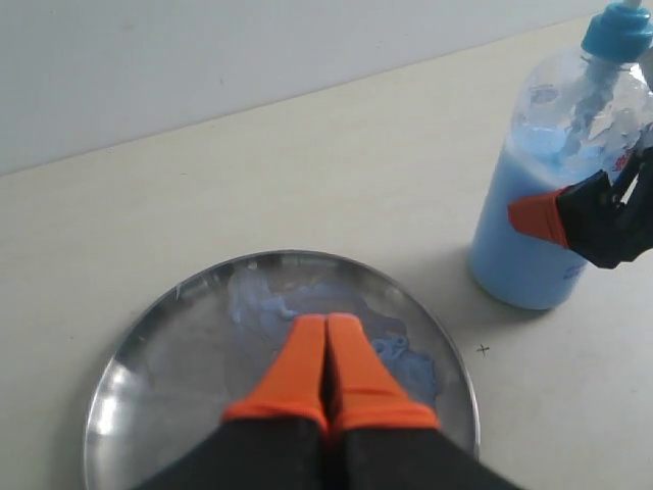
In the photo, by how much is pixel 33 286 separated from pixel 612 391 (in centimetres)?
45.8

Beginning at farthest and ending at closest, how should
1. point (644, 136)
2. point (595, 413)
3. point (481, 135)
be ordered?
1. point (481, 135)
2. point (595, 413)
3. point (644, 136)

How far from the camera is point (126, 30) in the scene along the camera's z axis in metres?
0.478

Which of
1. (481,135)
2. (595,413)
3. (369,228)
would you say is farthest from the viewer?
(481,135)

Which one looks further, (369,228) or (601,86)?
(369,228)

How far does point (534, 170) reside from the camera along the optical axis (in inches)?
12.05

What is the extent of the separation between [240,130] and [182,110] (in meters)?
0.066

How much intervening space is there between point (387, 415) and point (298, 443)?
1.6 cm

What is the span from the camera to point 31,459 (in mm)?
331

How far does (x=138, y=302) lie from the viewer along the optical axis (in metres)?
0.416

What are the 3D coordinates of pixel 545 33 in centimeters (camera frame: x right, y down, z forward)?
(30.5, -26.1, 70.0)

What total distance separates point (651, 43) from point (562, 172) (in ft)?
0.253

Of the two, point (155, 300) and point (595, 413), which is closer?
point (595, 413)

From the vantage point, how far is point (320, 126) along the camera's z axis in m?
0.581

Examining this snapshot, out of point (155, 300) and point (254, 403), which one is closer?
point (254, 403)

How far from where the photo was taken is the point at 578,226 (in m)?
0.282

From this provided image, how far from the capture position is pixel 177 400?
0.351 m

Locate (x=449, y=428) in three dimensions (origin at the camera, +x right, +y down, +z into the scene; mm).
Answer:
(82, 135, 333)

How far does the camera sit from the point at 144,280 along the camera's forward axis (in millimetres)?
432

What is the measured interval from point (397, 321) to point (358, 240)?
0.318 ft

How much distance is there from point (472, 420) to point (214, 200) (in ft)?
1.001

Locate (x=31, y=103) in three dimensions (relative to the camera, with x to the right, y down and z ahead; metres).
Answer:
(-0.280, -0.113, 0.485)

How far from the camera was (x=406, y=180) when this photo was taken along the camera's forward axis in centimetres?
51.3
